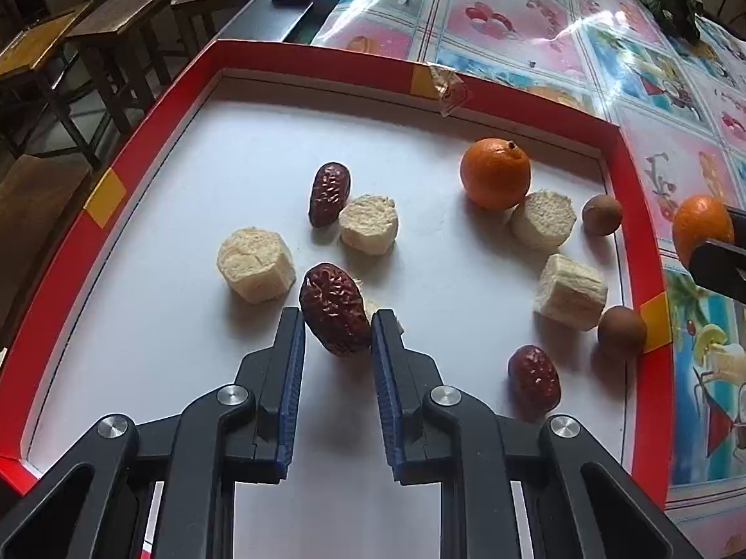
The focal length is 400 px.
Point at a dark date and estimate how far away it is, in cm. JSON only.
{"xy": [331, 297], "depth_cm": 12.2}
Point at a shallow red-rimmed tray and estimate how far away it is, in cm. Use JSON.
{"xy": [131, 300], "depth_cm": 15.8}
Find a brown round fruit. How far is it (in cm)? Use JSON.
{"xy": [602, 213], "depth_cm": 16.6}
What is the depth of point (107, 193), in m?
0.164
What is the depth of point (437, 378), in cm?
8.8
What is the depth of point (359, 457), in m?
0.124
